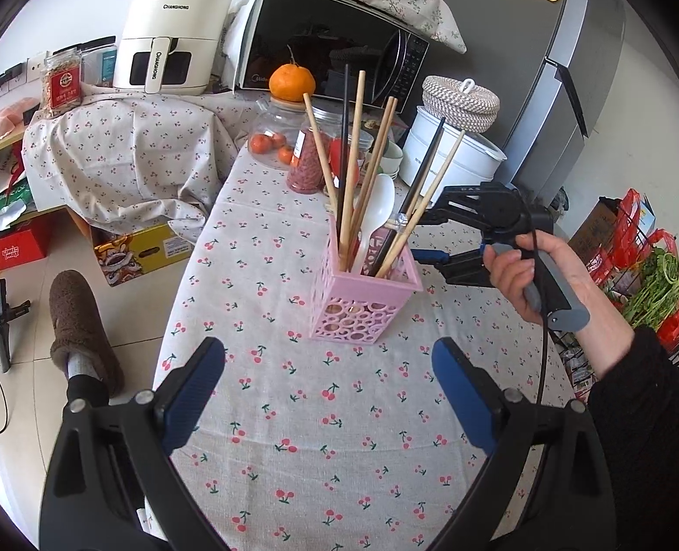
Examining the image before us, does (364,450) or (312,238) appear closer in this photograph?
(364,450)

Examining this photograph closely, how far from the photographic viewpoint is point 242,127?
506mm

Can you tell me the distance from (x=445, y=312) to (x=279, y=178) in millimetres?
344

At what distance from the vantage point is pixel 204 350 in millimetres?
92

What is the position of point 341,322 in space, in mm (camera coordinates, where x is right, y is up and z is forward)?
(2, -42, 241)

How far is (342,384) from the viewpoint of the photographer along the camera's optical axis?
23.8 cm

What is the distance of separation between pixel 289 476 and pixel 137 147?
1.893 ft

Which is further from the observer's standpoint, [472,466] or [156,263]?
[156,263]

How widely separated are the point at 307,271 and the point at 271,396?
159 mm

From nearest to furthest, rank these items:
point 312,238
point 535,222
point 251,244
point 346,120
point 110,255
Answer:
point 346,120 → point 535,222 → point 251,244 → point 312,238 → point 110,255

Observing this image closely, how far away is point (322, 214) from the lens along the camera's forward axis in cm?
40.3

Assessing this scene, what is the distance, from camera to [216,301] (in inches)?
9.90

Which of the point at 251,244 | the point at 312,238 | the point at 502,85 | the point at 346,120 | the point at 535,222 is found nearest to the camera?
the point at 346,120

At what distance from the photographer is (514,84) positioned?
468 millimetres

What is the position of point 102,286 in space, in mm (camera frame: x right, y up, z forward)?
(-603, -35, 481)

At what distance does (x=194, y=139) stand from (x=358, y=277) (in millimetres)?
480

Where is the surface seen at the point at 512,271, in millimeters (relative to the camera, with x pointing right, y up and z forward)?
(165, 3, 218)

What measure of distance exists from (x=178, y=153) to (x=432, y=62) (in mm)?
820

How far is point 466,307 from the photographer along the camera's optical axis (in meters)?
0.370

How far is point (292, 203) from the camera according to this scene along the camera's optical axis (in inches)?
15.73

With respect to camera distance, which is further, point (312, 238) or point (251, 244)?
point (312, 238)

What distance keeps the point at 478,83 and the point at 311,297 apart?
78.2cm

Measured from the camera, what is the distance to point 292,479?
16.3 centimetres
